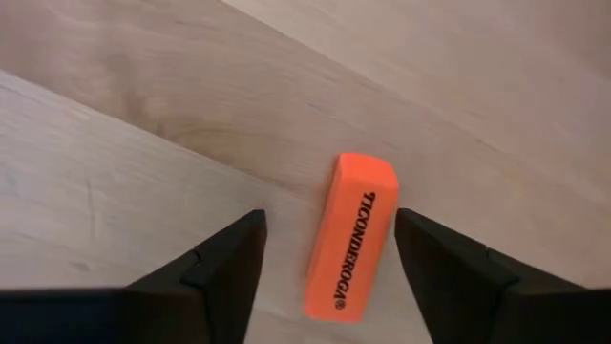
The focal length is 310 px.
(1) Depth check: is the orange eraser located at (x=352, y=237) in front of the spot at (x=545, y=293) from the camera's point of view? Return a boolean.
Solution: False
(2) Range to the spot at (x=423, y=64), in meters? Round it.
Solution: 0.11 m.
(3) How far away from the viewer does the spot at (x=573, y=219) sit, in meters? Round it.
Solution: 0.13 m.
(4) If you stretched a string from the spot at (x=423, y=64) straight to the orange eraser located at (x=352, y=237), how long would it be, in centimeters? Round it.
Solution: 6 cm.
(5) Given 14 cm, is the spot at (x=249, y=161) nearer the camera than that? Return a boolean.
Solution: True
